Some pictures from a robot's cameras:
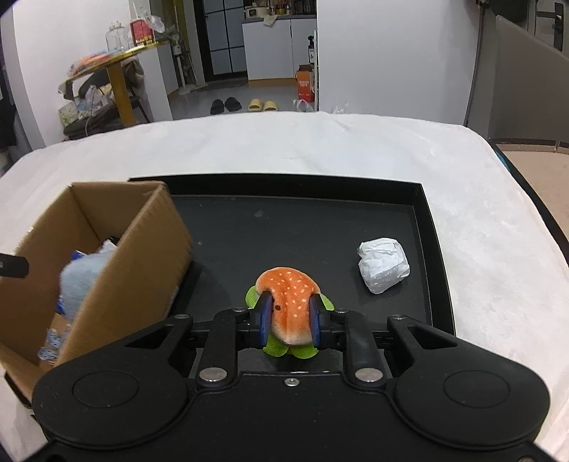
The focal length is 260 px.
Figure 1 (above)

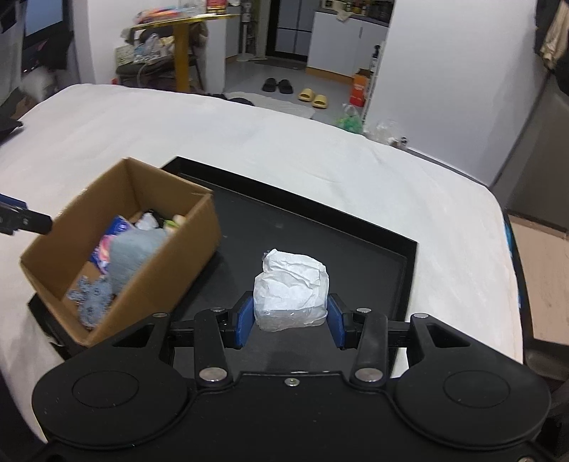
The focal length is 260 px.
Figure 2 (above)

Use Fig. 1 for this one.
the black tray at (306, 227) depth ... 11.7 inches
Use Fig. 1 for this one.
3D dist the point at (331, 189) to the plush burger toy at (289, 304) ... 8.4 inches
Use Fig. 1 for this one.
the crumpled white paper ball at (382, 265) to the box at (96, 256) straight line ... 9.7 inches
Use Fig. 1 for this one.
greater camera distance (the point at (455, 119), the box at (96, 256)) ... the point at (455, 119)
